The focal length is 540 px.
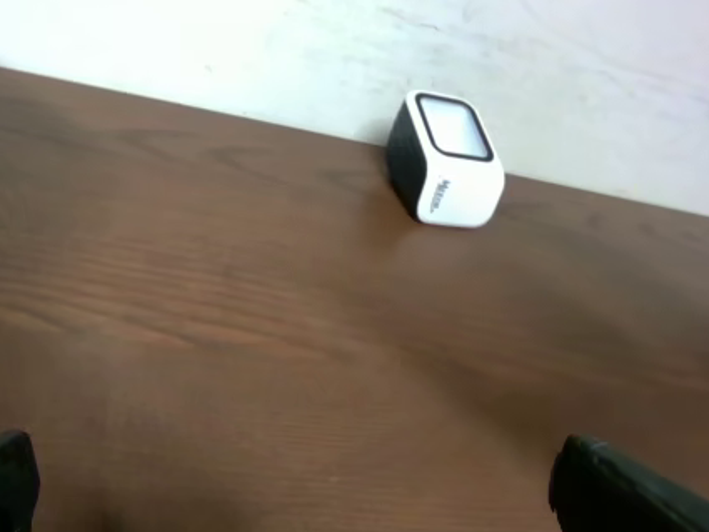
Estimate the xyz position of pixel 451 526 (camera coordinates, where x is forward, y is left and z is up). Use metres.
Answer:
(0.280, -0.048, -0.132)

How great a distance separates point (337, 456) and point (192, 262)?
0.17m

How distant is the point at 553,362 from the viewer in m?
0.42

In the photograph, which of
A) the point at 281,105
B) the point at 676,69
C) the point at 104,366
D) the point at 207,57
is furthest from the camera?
the point at 676,69

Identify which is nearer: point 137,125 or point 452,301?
point 452,301

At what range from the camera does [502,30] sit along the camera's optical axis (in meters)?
0.59

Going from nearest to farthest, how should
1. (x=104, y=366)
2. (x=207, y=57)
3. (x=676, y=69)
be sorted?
(x=104, y=366), (x=207, y=57), (x=676, y=69)

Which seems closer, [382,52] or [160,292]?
[160,292]

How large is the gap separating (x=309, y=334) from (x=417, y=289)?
119 mm

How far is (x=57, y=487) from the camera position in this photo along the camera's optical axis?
0.723 feet

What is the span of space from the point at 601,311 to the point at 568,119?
0.888ft

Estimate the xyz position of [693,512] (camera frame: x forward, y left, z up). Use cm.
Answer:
(7.0, -4.0, -3.0)

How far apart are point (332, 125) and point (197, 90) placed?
0.501 ft

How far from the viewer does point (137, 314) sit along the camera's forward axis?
31.4cm

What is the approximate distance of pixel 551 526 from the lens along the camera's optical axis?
0.30m

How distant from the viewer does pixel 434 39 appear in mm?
577

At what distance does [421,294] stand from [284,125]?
0.897ft

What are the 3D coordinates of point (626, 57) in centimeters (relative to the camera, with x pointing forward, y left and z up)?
(63.8, -29.8, 23.1)

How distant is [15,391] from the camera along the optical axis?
0.25m

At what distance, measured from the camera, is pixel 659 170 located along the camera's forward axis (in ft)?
2.46

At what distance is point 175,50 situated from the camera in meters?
0.53

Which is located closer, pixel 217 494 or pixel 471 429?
pixel 217 494

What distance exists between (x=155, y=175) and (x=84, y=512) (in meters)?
0.29
